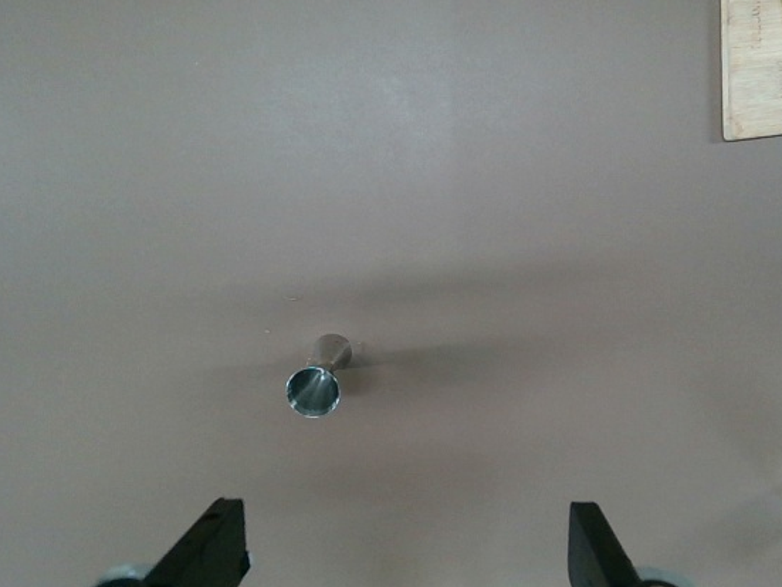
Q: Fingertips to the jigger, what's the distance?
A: The distance from the fingertips to the jigger is 35.9 cm.
